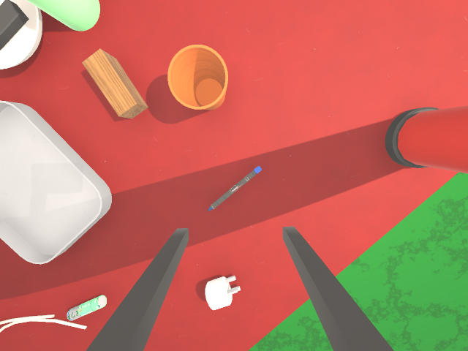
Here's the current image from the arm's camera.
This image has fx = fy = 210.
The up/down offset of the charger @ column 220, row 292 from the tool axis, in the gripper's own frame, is 19.0 centimeters down.
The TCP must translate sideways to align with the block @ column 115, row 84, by 16.8 centimeters left.
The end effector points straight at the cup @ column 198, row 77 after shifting 5.3 centimeters left and 14.7 centimeters up.
